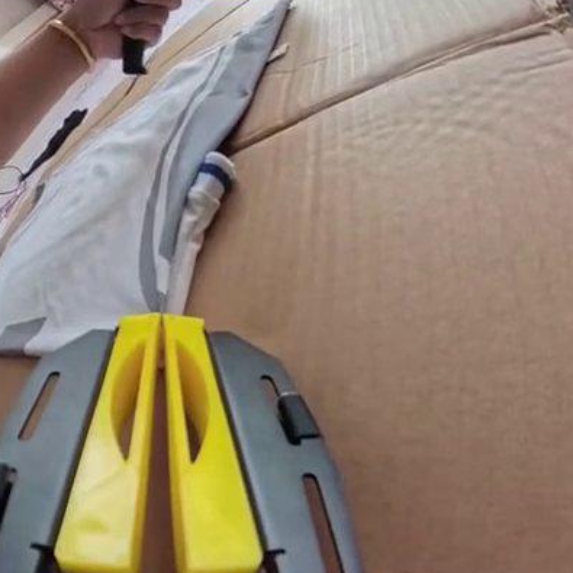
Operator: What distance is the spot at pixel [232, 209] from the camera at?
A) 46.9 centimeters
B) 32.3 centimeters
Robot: B)
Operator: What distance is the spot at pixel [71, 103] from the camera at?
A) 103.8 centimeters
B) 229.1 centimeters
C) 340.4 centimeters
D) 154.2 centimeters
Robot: B)
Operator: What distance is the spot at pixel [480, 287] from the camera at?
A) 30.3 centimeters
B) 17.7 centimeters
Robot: B)
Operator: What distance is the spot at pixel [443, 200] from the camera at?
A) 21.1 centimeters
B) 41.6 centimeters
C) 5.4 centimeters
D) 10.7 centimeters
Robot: A)
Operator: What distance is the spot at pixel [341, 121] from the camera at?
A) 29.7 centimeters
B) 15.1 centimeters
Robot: A)
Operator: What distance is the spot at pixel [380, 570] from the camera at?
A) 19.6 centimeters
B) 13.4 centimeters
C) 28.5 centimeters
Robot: B)
